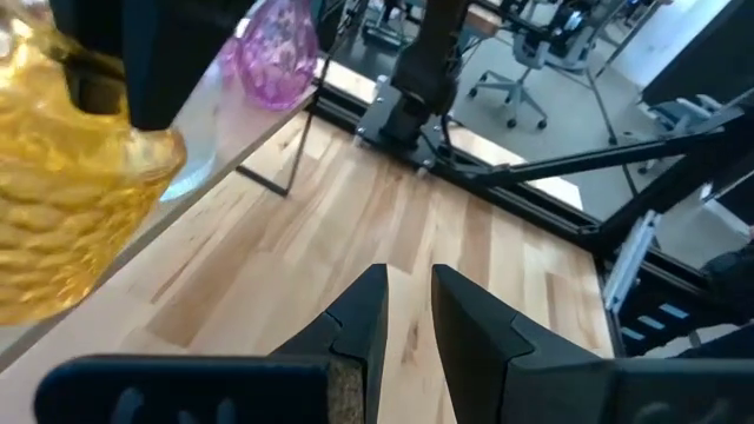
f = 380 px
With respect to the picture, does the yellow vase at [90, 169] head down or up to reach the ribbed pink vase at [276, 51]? Up.
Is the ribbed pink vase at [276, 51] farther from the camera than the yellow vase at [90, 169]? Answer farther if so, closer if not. Farther.
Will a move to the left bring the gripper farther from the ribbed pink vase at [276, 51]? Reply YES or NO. NO.
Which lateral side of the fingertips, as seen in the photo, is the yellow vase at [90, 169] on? Left.
